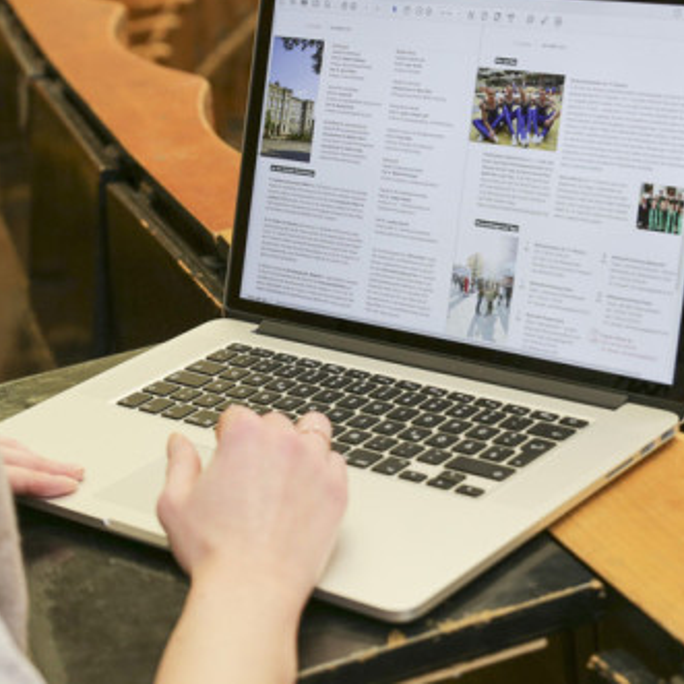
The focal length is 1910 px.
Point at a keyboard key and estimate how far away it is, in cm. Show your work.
Location: (480, 468)
Edges: (445, 465), (511, 474)
Span in pixels = √((511 - 445)² + (474 - 465)²) = 67 px
True span ≈ 3.6 cm
Depth = focal length × true span / span in pixels = 1910 × 3.6 / 67 = 102.6 cm
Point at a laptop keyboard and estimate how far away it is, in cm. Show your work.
Location: (366, 418)
Edges: (118, 401), (573, 434)
Span in pixels = √((573 - 118)² + (434 - 401)²) = 456 px
True span ≈ 26.2 cm
Depth = focal length × true span / span in pixels = 1910 × 26.2 / 456 = 109.7 cm
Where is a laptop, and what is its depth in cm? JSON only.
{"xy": [447, 259], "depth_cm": 116.5}
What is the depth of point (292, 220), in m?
1.223
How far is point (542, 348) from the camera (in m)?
1.129
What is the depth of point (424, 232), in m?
1.173
